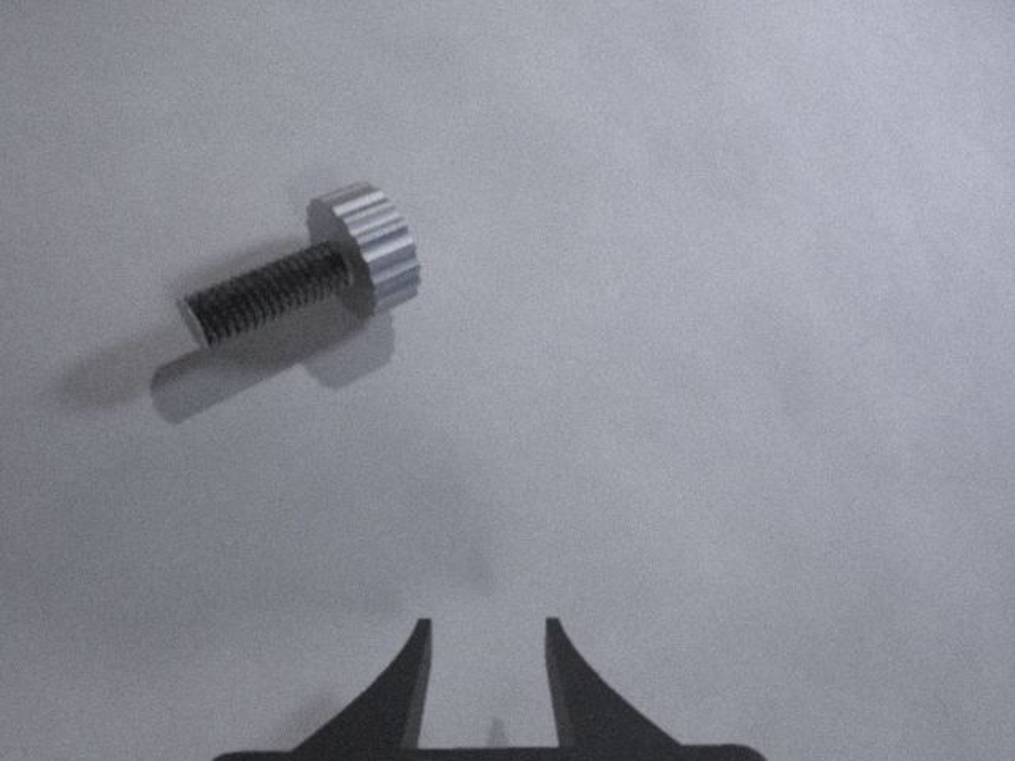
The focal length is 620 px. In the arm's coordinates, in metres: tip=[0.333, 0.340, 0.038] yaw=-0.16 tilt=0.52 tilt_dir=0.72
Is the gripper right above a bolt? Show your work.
Bolt: at (344, 260)
Spot straight below the gripper: (460, 633)
Offset right in the picture ≈ -0.045 m
Offset up in the picture ≈ 0.102 m
Picture right, in the arm's axes = (cos(yaw), sin(yaw)) = (cos(-0.16), sin(-0.16)) = (0.987, -0.159)
Picture up, in the arm's axes = (-sin(yaw), cos(yaw)) = (0.159, 0.987)
Move = offset right * picture right + offset up * picture up = -0.045 * (0.987, -0.159) + 0.102 * (0.159, 0.987) = (-0.028, 0.108) m
Target = tip + move = (0.333, 0.340) + (-0.028, 0.108) = (0.305, 0.448) m
Length of the move = sqrt((-0.028)^2 + 0.108^2) = 0.112 m
Lined up (within 0.02 m)? 0.112 >= 0.02, so no
